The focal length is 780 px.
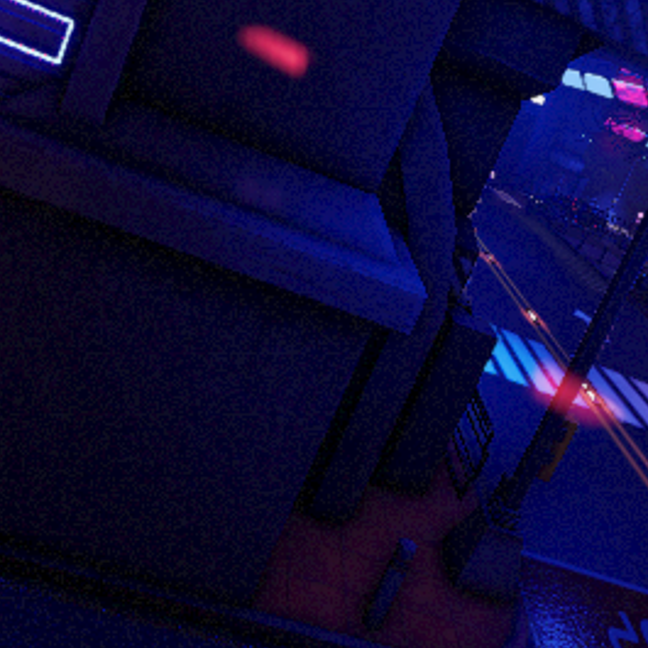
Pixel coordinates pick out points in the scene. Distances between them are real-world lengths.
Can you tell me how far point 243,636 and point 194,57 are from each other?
5.87 metres

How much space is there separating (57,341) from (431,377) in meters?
5.57

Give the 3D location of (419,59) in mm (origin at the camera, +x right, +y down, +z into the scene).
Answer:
(916, -2532, 7096)

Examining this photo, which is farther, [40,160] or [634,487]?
[634,487]

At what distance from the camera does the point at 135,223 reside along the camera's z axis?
22.8ft

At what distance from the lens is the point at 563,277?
110ft

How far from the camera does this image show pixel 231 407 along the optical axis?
26.1 feet

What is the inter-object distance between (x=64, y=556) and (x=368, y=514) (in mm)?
4164

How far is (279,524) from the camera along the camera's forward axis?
849 cm

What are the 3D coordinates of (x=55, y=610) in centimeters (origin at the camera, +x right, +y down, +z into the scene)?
(-247, 259, 823)

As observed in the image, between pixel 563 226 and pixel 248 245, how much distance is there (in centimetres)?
4454

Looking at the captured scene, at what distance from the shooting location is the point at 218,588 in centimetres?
876

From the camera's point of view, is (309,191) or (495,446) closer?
(309,191)

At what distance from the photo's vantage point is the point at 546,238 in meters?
41.9

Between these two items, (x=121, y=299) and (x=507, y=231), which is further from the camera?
(x=507, y=231)

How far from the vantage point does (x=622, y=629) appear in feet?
37.6

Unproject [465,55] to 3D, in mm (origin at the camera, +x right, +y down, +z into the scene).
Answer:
(1980, -3757, 10278)

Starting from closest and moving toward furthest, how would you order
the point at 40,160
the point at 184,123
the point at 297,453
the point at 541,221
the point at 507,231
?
the point at 40,160 < the point at 184,123 < the point at 297,453 < the point at 507,231 < the point at 541,221

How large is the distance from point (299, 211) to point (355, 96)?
1222 mm

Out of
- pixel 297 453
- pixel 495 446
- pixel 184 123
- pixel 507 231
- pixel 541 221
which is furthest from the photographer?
pixel 541 221

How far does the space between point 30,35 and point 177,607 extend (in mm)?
5741

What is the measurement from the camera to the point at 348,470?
10464 mm

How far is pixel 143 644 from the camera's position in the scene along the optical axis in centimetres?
826
